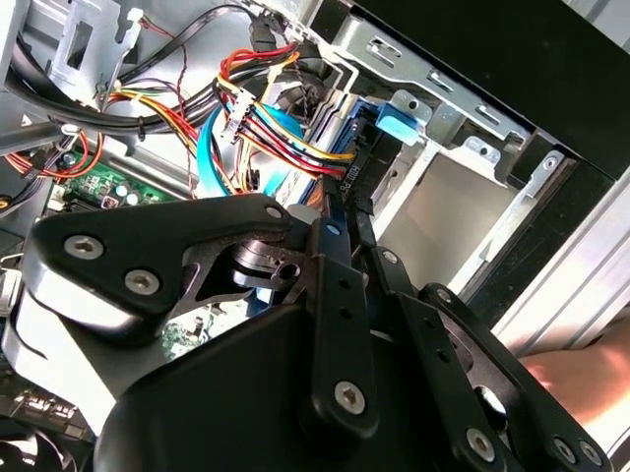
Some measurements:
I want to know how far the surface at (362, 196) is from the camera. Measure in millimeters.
It's roughly 169 mm from the lens.

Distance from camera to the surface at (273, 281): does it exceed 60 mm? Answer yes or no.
yes

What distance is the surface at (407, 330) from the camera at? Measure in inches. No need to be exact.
Estimated at 4 in.

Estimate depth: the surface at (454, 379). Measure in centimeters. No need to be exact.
Approximately 8 cm.

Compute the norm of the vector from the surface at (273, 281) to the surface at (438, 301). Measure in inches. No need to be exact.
Roughly 2 in.

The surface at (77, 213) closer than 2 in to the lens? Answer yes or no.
no

